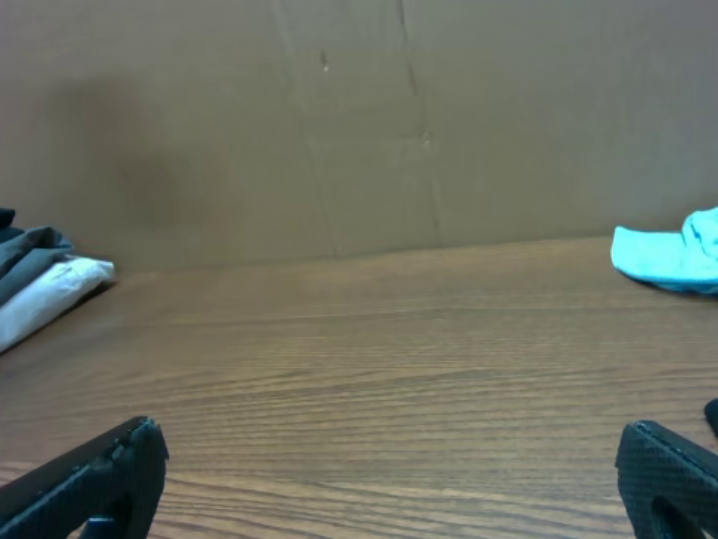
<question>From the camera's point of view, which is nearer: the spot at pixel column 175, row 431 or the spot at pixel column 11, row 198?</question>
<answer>The spot at pixel column 175, row 431</answer>
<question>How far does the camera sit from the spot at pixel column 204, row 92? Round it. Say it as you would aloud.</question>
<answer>Sixty-two centimetres</answer>
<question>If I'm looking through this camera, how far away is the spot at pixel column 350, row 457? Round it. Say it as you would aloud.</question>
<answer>Thirty-four centimetres</answer>
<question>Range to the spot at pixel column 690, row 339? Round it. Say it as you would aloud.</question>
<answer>Thirty-seven centimetres</answer>
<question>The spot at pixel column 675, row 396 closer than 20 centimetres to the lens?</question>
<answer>No</answer>
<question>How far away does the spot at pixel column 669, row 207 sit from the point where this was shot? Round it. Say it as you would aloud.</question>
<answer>Fifty-five centimetres</answer>
